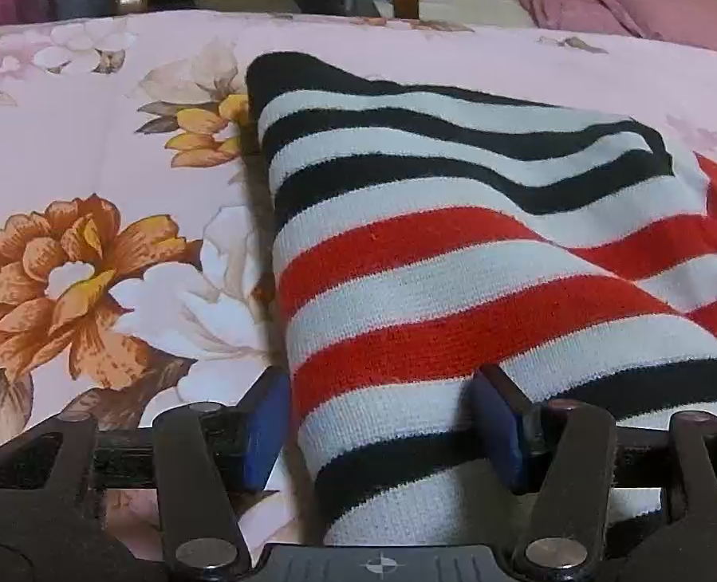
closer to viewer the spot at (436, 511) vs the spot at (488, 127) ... The spot at (436, 511)
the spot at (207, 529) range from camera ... 7.1 centimeters
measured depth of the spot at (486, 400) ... 13.0 centimeters
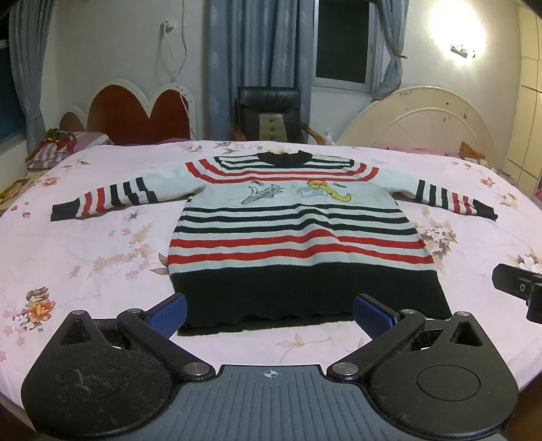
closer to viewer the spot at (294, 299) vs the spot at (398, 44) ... The spot at (294, 299)
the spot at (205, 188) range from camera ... 53.3 centimeters
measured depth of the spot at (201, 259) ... 35.9 centimeters
